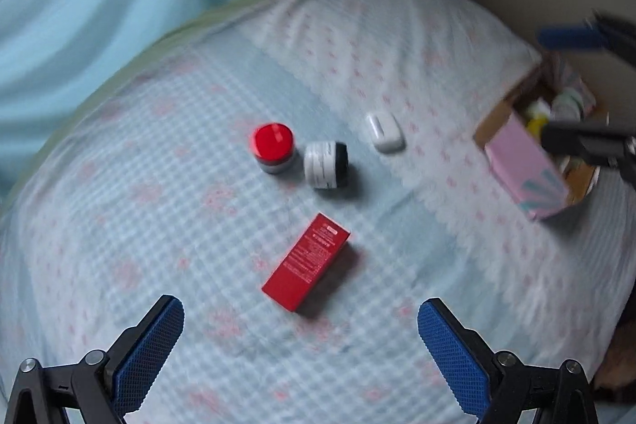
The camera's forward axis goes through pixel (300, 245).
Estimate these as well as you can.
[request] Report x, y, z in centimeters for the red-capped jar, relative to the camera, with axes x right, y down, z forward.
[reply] [-3.6, -9.2, 32.3]
